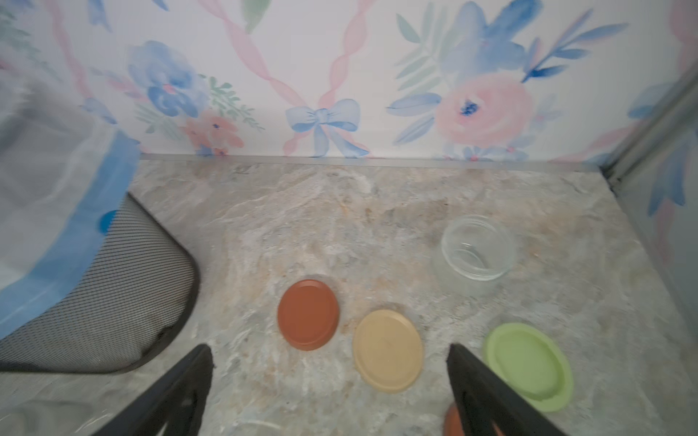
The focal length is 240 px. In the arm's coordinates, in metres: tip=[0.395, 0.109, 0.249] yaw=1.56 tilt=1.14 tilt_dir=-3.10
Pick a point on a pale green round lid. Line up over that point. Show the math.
Pale green round lid: at (528, 366)
Where the gripper would land: (360, 403)
Error right in the picture ≈ 0.187 m
Error up in the picture ≈ 0.030 m
Picture right, in the arm's axes = (cos(yaw), sin(yaw)) = (cos(1.56), sin(1.56)) = (0.011, 1.000)
Picture up, in the arm's axes = (-sin(yaw), cos(yaw)) = (-1.000, 0.011)
Move = error right · picture right + error up · picture up = 0.187 · (0.011, 1.000) + 0.030 · (-1.000, 0.011) = (-0.028, 0.187) m
New position = tip + move = (0.395, 0.109) + (-0.028, 0.187) = (0.367, 0.296) m
Distance to move = √((-0.028)² + 0.187²) = 0.189 m
Already lined up (within 0.02 m)? 0.189 ≥ 0.02, so no
